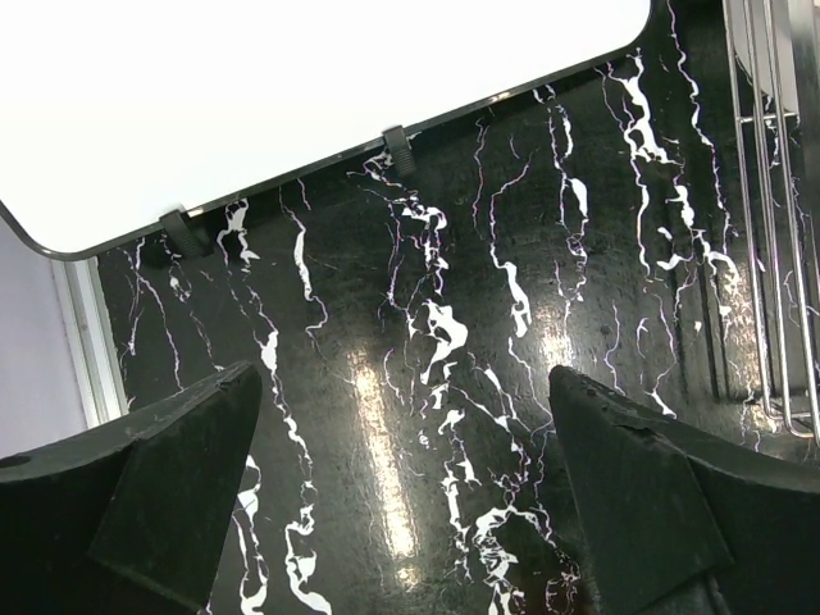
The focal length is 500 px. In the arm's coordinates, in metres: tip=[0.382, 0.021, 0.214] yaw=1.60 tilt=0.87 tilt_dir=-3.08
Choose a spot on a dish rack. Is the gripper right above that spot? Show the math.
Dish rack: pixel (782, 246)
Going straight down, the gripper lands at: (417, 341)
Gap right in the picture ≈ 0.251 m
Gap up in the picture ≈ 0.069 m
Picture right, in the arm's axes = (cos(yaw), sin(yaw)) = (cos(1.60), sin(1.60)) = (-0.029, 1.000)
Picture up, in the arm's axes = (-sin(yaw), cos(yaw)) = (-1.000, -0.029)
Move = gap right × picture right + gap up × picture up = 0.251 × (-0.029, 1.000) + 0.069 × (-1.000, -0.029) = (-0.076, 0.249) m
Target = tip + move = (0.382, 0.021) + (-0.076, 0.249) = (0.306, 0.270) m
Length of the move = √((-0.076)² + 0.249²) = 0.260 m
Lined up (within 0.02 m)? 0.260 ≥ 0.02, so no
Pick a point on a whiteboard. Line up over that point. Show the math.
Whiteboard: pixel (146, 109)
Going straight down, the gripper lands at: (417, 341)
Gap right in the picture ≈ -0.150 m
Gap up in the picture ≈ 0.130 m
Picture right, in the arm's axes = (cos(yaw), sin(yaw)) = (cos(1.60), sin(1.60)) = (-0.029, 1.000)
Picture up, in the arm's axes = (-sin(yaw), cos(yaw)) = (-1.000, -0.029)
Move = gap right × picture right + gap up × picture up = -0.150 × (-0.029, 1.000) + 0.130 × (-1.000, -0.029) = (-0.126, -0.154) m
Target = tip + move = (0.382, 0.021) + (-0.126, -0.154) = (0.256, -0.133) m
Length of the move = √((-0.126)² + (-0.154)²) = 0.199 m
Lined up to begin with (within 0.02 m)? 0.199 ≥ 0.02, so no
